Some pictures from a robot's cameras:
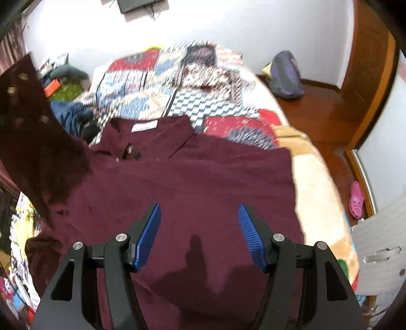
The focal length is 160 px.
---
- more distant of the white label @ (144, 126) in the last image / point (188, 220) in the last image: the white label @ (144, 126) in the last image
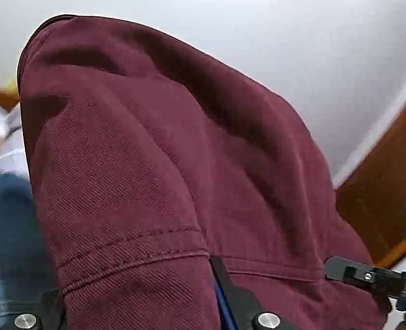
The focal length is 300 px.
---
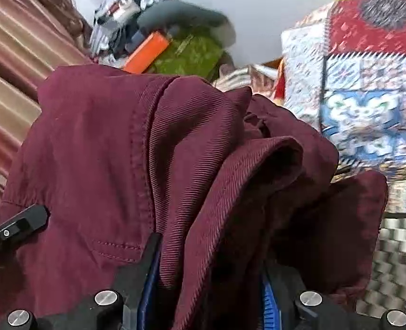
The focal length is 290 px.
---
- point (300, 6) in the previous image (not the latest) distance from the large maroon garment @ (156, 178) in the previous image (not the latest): 1.582 m
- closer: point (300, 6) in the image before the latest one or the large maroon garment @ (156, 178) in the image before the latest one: the large maroon garment @ (156, 178) in the image before the latest one
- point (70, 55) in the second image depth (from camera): 0.129 m
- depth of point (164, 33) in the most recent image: 1.413 m
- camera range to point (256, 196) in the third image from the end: 0.207 m
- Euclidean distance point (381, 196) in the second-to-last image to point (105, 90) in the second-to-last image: 2.351 m
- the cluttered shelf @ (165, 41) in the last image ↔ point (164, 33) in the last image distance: 0.067 m
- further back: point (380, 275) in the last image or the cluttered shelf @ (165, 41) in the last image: the cluttered shelf @ (165, 41) in the last image
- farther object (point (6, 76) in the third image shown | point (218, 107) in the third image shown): point (6, 76) in the third image shown
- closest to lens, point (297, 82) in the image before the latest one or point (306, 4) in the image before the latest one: point (306, 4) in the image before the latest one
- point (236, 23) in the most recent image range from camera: 1.531 m
